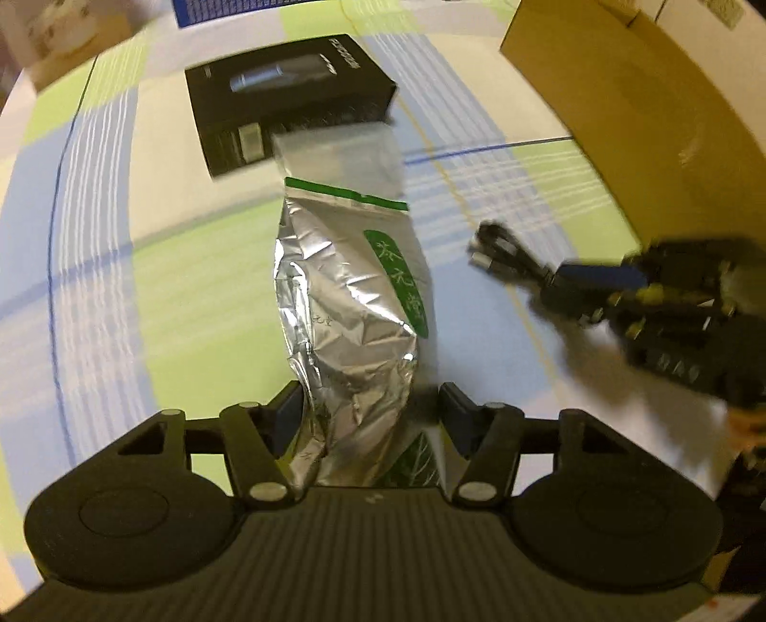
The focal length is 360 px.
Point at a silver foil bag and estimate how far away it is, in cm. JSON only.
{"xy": [352, 279], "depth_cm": 14.2}
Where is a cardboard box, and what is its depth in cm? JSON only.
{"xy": [604, 87], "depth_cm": 21.9}
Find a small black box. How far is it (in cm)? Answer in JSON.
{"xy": [253, 95], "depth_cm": 18.2}
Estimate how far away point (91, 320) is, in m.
0.17
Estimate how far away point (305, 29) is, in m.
0.28
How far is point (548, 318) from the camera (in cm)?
21.4
